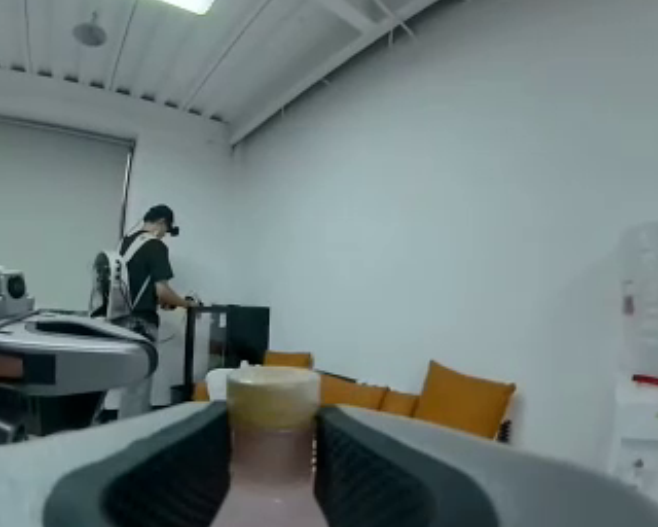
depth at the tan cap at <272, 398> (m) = 0.10
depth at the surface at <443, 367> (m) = 1.50
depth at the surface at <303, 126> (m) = 2.53
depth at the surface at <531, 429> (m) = 1.21
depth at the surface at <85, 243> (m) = 2.35
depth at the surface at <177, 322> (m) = 2.79
